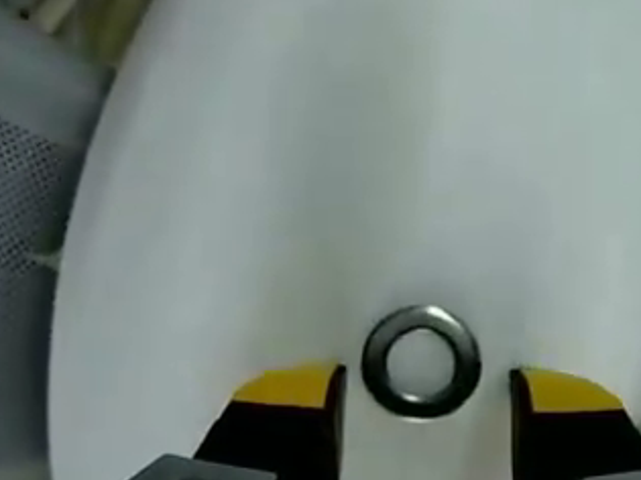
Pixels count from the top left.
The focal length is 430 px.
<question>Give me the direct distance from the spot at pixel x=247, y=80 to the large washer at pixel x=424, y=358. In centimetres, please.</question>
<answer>My estimate is 11.8 centimetres.</answer>
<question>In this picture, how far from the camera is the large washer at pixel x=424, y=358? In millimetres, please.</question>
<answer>125 millimetres from the camera.</answer>
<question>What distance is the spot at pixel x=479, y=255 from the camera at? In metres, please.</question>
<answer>Looks like 0.127 metres.</answer>
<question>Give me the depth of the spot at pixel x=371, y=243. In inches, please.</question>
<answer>Roughly 5.3 inches from the viewpoint.</answer>
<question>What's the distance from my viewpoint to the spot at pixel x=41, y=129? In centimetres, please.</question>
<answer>16.3 centimetres.</answer>
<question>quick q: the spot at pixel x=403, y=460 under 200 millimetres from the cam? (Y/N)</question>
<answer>Y</answer>
